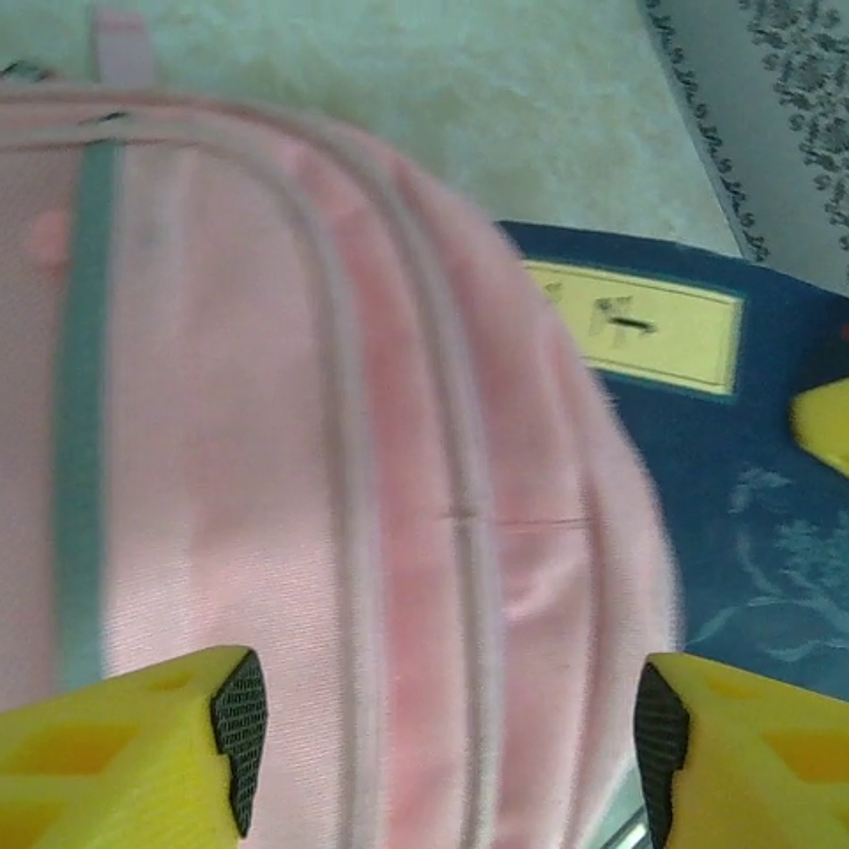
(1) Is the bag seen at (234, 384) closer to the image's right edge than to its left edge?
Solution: No.
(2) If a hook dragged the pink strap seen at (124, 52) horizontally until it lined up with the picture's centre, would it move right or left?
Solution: Right.
